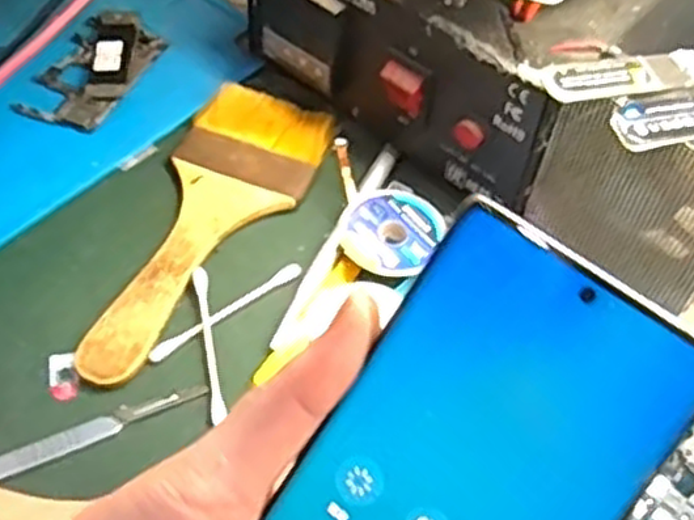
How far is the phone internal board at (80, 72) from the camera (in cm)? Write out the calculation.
Edges: (135, 15), (41, 122)
Actual size parallel to the image plane ≈ 7.0 cm
Size in the image = √((135 − 41)² + (122 − 15)²) = 142 px
Focal length ≈ 870 px
Distance = focal length × actual size ÷ size in the image = 870 × 7.0 ÷ 142 = 42.9 cm
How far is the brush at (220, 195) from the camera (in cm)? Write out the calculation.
Edges: (260, 91), (113, 387)
Actual size parallel to the image plane ≈ 14.2 cm
Size in the image = √((260 − 113)² + (387 − 91)²) = 330 px
Distance = focal length × actual size ÷ size in the image = 870 × 14.2 ÷ 330 = 37.4 cm
